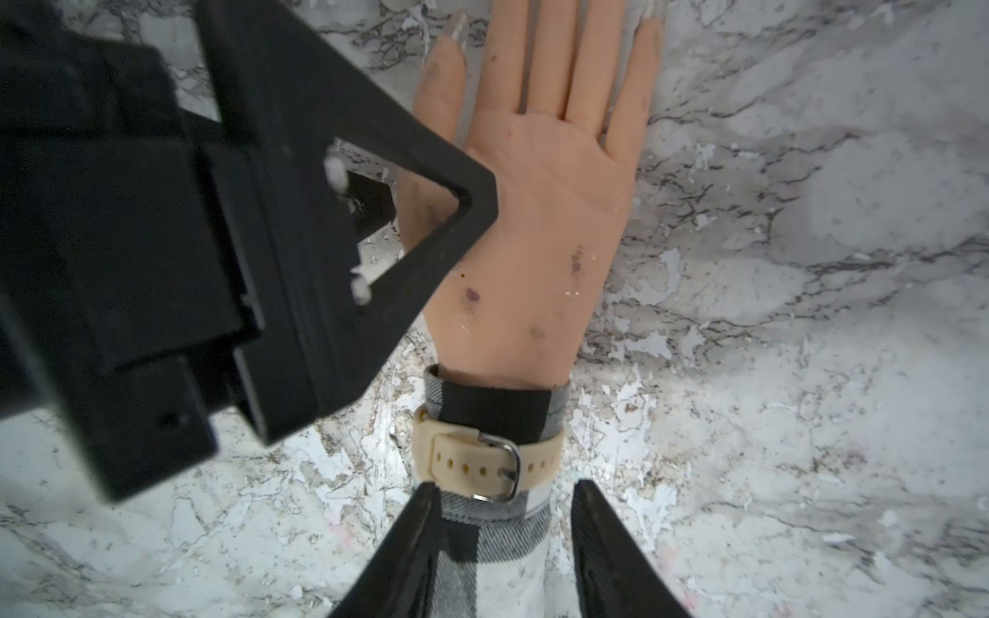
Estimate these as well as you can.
How far should you strafe to line up with the silver buckle @ <492, 441>?
Left by 2mm.
Tell me how much farther the gripper must advance to line up with the silver buckle @ <492, 441>.
A) 44mm
B) 20mm
B
